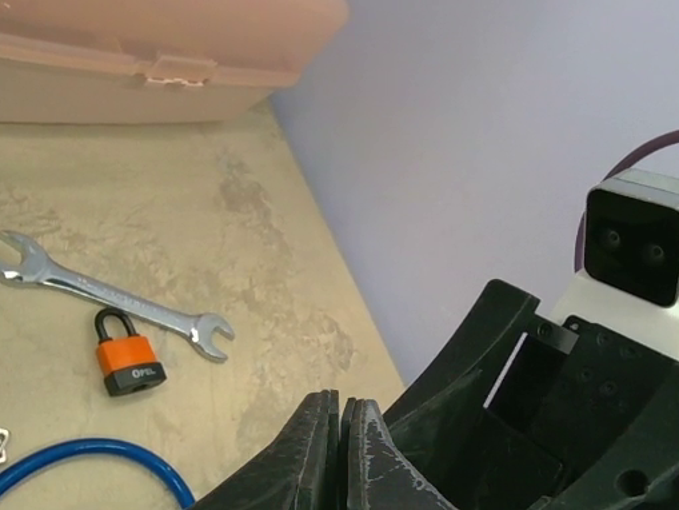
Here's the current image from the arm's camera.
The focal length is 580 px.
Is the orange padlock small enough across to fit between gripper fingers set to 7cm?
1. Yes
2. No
1
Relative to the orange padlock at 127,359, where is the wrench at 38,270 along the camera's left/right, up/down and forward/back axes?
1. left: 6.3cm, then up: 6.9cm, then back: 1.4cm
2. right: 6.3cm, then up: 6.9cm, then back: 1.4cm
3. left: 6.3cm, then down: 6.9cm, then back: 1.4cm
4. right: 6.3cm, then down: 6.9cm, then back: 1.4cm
1
